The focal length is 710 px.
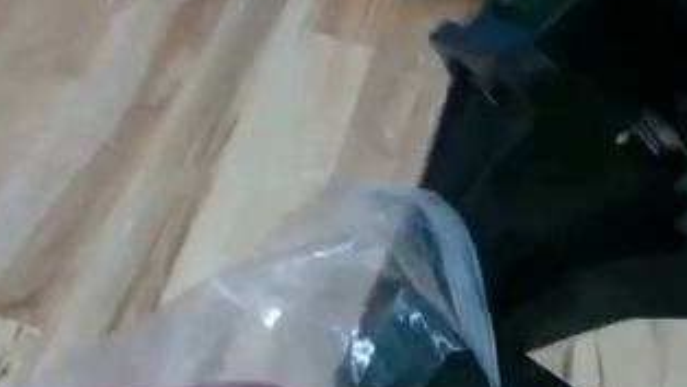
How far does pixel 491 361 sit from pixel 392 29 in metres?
0.36

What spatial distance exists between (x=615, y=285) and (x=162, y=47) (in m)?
0.31

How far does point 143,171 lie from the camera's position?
33.9 cm

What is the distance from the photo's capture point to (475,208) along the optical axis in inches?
5.35

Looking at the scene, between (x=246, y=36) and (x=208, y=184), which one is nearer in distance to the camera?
(x=208, y=184)

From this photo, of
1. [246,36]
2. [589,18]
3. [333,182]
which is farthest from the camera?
[246,36]

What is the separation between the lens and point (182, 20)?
15.94 inches

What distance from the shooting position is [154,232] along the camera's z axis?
320 millimetres

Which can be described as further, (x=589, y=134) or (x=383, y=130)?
(x=383, y=130)

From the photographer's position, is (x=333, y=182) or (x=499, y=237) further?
(x=333, y=182)

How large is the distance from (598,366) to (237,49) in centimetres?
25.1

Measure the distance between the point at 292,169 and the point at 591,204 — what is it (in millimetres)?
236

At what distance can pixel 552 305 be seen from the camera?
0.14 meters

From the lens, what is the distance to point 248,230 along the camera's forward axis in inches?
12.93

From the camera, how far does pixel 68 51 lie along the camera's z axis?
0.38 meters

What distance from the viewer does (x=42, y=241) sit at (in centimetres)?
30.8

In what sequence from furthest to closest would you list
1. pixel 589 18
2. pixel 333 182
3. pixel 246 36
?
pixel 246 36
pixel 333 182
pixel 589 18

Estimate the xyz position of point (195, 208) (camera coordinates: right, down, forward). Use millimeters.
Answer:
(-67, 8, 331)

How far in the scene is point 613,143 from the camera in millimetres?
128

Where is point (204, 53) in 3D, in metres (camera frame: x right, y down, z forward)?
(-0.073, -0.074, 0.393)

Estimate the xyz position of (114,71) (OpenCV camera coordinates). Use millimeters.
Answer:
(-115, -61, 374)

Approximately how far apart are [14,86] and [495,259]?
0.30m

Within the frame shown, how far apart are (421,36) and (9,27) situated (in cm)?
22.3
